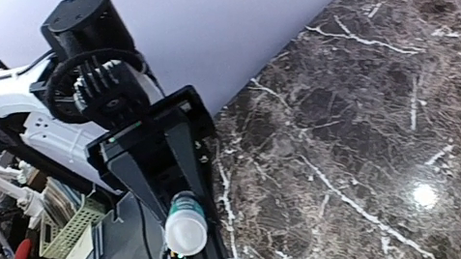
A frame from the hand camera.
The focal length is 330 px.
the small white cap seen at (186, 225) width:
2.2 cm.
